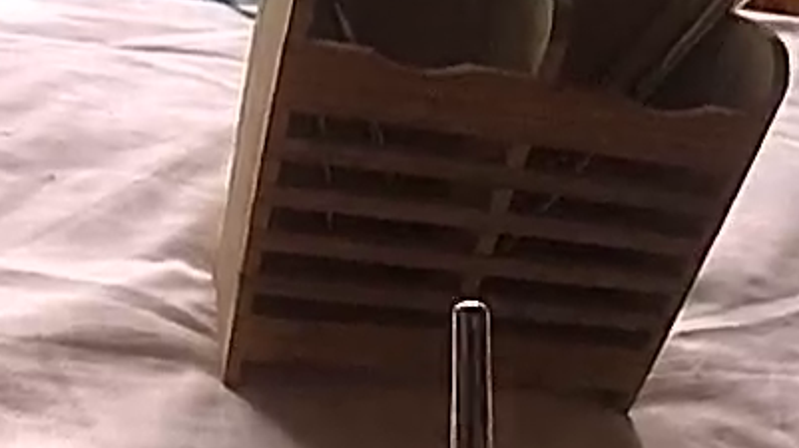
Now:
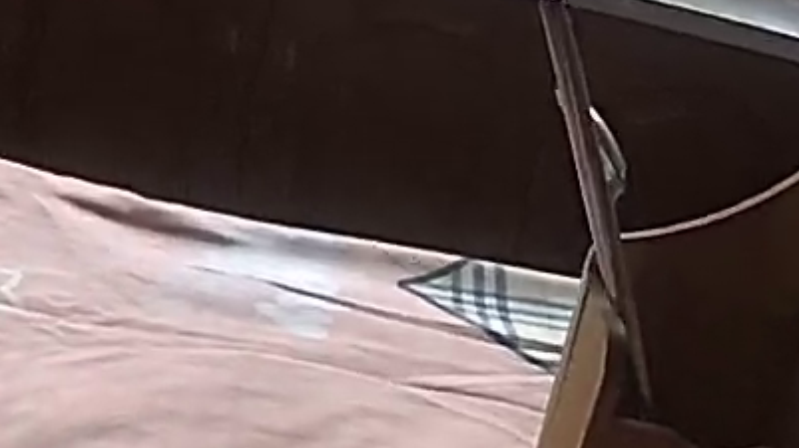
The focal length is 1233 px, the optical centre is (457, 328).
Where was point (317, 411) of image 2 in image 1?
[28, 81]
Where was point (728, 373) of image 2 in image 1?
out of view
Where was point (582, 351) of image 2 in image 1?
out of view
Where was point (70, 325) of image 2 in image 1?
out of view
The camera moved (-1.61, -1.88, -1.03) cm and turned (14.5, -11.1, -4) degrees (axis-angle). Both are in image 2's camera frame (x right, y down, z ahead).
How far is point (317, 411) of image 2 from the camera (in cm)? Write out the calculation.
Same point in image 1: (28, 81)
Lens distortion: too large to triangulate
Depth ≈ 51.4 cm
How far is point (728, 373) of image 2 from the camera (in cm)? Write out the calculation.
Same point in image 1: out of view, so can't triangulate
Depth ≈ 37.9 cm
